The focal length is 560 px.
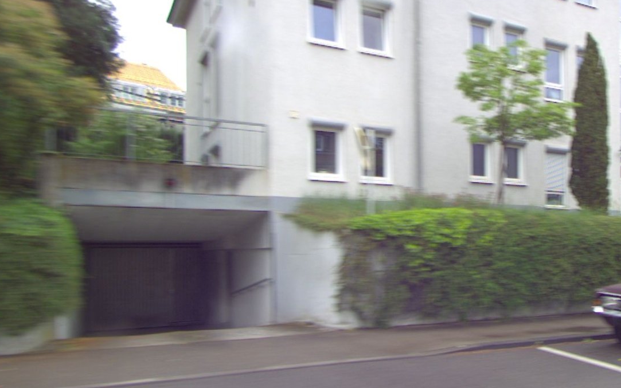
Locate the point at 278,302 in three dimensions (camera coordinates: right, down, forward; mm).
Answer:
(-605, 2052, 11202)

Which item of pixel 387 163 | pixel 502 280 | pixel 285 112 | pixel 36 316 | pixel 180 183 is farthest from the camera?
pixel 387 163

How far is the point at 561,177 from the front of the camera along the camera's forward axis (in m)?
14.9

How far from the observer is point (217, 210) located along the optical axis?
12031 millimetres

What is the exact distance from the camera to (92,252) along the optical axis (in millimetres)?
18000

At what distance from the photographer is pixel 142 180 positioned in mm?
11171

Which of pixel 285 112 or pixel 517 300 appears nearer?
pixel 517 300

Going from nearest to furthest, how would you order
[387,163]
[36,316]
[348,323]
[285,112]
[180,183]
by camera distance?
1. [36,316]
2. [348,323]
3. [180,183]
4. [285,112]
5. [387,163]

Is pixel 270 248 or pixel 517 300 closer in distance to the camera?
pixel 517 300

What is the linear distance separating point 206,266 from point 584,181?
1159 centimetres

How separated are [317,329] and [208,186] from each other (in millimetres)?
4203

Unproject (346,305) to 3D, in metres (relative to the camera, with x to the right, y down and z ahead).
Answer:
(0.57, 1.69, 8.87)

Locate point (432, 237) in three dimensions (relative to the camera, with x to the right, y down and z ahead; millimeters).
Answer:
(1985, 678, 9031)

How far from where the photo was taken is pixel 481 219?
9492 millimetres

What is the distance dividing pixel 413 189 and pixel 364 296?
2.91m

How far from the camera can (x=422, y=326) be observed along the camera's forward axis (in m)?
8.87

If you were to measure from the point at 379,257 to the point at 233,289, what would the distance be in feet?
22.1

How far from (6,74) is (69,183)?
296 cm

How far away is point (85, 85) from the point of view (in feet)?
30.2

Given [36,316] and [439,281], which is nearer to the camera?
[36,316]

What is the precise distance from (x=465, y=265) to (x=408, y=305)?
1.16 metres

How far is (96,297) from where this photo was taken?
58.6 ft

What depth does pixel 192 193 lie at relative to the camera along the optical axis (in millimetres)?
11433
